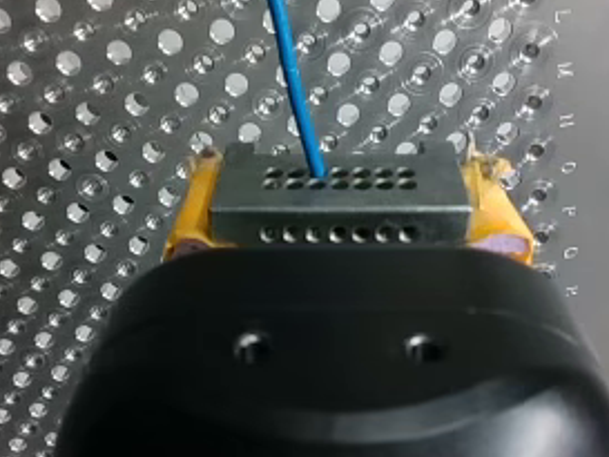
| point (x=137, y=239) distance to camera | 294 mm |
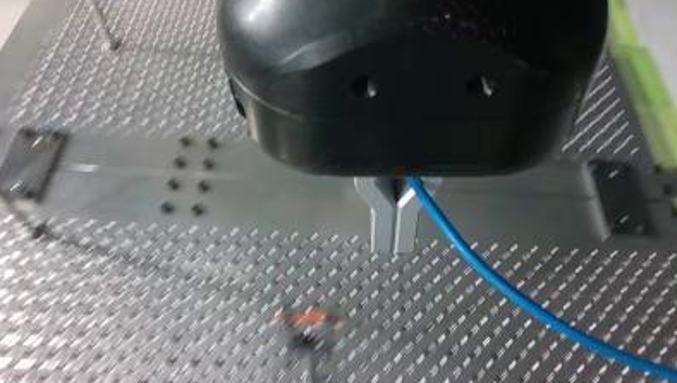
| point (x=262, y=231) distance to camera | 521 mm |
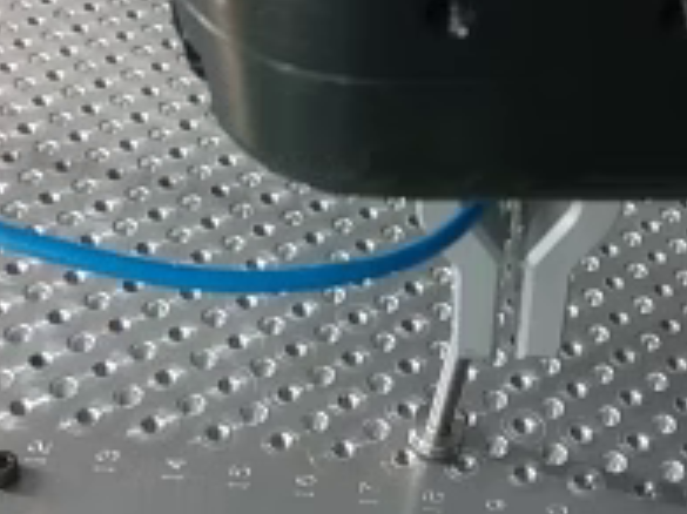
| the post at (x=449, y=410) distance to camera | 337 mm |
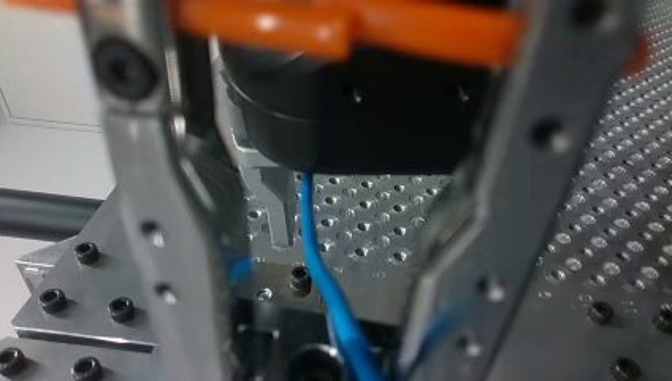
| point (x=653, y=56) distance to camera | 525 mm |
